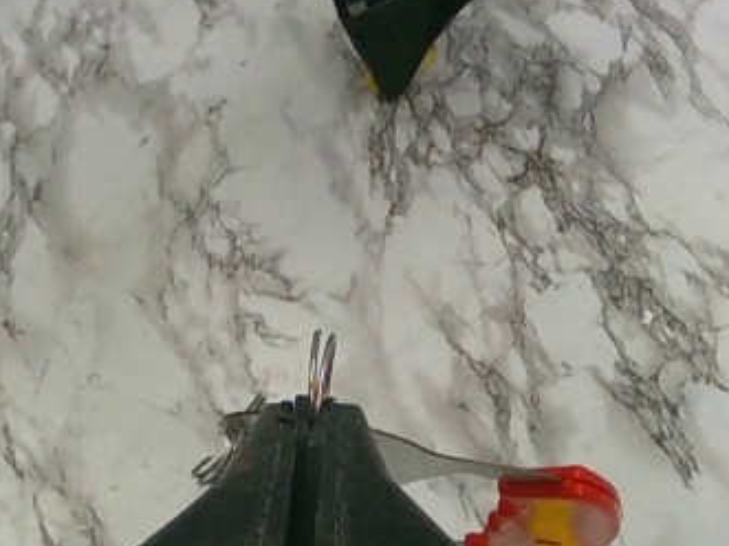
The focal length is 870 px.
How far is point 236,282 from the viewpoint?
46.7 cm

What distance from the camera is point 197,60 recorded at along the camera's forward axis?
21.70 inches

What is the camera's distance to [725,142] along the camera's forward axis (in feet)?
1.69

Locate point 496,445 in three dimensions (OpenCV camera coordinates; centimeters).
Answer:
(6.4, 8.5, 41.9)

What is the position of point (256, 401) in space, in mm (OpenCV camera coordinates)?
(-54, 65, 431)

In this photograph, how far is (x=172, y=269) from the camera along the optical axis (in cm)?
47.1

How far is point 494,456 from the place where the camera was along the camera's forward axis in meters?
0.42

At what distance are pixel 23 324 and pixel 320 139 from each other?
198 millimetres

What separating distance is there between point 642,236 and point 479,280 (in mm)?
97

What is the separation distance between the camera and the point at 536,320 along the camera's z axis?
454 mm

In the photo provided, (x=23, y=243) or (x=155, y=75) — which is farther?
(x=155, y=75)

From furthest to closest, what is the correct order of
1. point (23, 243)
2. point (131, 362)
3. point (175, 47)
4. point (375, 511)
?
point (175, 47), point (23, 243), point (131, 362), point (375, 511)

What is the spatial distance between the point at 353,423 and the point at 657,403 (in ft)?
1.11

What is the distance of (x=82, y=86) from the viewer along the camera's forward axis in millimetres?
540

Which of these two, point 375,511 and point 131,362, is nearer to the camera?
point 375,511

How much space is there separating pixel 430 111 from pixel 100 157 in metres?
0.20

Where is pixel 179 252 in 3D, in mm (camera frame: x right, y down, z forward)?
(-102, -11, 477)

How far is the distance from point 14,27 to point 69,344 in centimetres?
24.3

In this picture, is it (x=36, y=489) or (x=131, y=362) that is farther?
(x=131, y=362)

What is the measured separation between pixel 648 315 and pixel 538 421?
0.286 feet

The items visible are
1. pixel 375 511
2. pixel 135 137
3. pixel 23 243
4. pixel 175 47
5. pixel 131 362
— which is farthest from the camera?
pixel 175 47

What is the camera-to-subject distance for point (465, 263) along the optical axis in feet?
1.55

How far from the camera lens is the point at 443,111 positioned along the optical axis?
529mm
